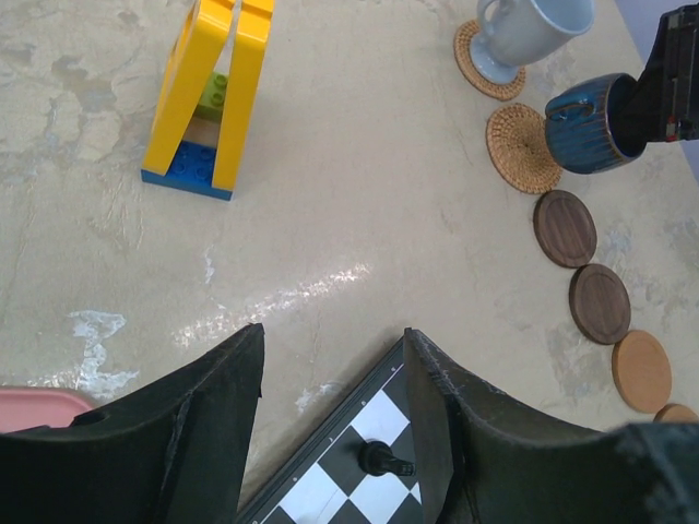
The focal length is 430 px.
(1) What's the depth of the surface at (235, 22) in this frame? Roughly is fine. Write numbers in words.
Solution: Twenty-one centimetres.
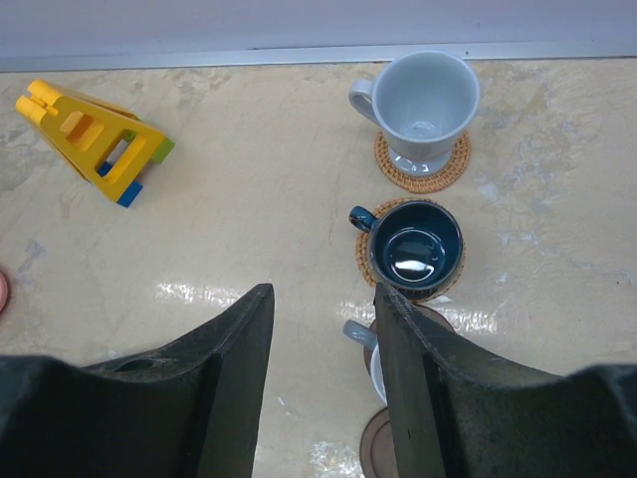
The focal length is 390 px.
(2) What's the depth of the surface at (197, 204) in this frame? Roughly is fine. Write numbers in words.
Solution: Forty-five centimetres.
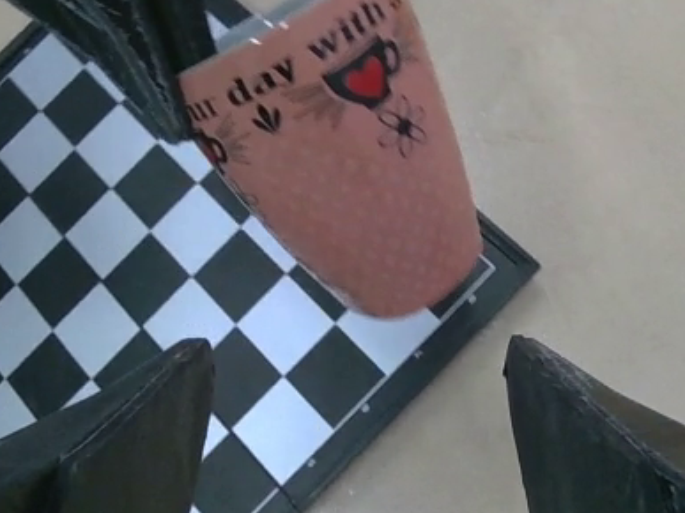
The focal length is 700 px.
(3) What's the depth of the surface at (361, 131) in this frame? Roughly is fine. Write numbers in words.
Solution: Seventeen centimetres.
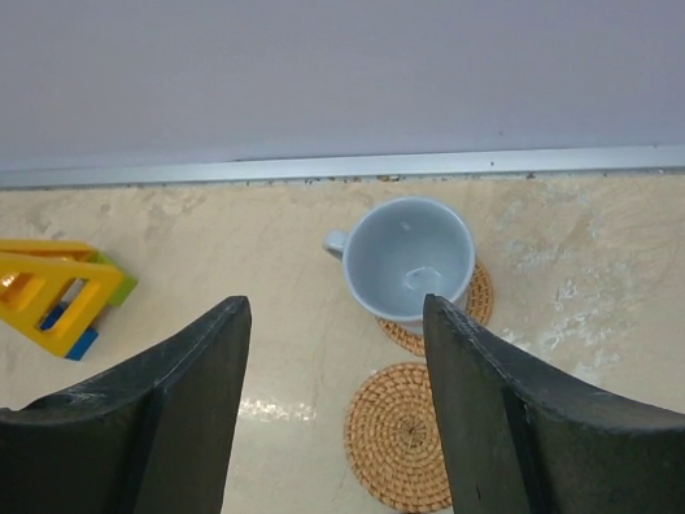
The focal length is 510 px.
(4) What's the depth of the surface at (365, 161) in this frame? Roughly is fine. Write numbers in words.
Solution: Fifty centimetres.
